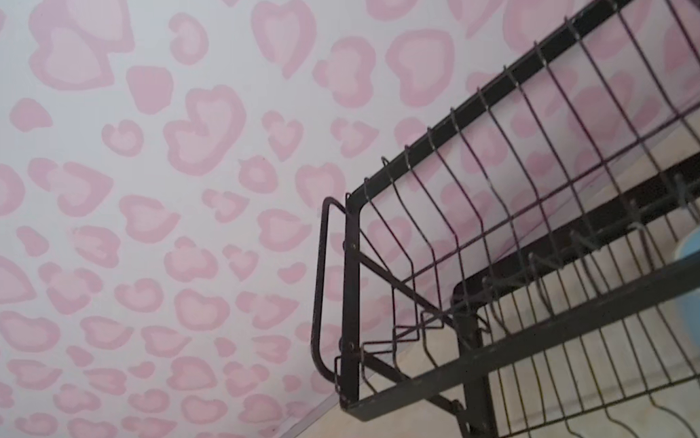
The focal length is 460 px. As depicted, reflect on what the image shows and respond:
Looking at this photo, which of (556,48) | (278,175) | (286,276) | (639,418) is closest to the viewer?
(556,48)

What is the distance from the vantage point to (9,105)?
44.4cm

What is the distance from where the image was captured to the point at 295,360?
66.4 cm

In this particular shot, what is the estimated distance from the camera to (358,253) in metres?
0.391

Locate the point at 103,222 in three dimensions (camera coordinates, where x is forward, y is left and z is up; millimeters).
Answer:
(514, 282, -6)

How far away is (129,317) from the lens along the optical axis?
1.907 ft

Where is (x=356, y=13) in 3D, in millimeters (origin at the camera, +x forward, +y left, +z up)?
(452, -5, 176)

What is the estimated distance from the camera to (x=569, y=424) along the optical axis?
0.402 meters

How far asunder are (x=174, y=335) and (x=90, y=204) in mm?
201

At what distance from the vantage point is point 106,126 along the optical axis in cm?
46.6

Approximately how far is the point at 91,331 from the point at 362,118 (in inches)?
17.22

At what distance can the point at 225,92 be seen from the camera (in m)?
0.469

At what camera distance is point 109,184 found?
495 millimetres

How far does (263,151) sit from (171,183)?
10.8 cm

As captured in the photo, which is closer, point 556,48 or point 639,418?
point 556,48

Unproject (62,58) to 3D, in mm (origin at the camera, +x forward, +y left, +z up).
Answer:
(433, 268, 136)

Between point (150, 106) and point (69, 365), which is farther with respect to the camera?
point (69, 365)

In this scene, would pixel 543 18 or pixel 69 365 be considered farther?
pixel 69 365

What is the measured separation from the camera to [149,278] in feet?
1.828

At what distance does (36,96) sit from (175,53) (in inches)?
5.57

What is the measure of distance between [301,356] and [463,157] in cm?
34.8

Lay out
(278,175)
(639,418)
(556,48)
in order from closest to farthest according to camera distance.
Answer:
(556,48)
(639,418)
(278,175)

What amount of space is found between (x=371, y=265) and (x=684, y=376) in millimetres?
264
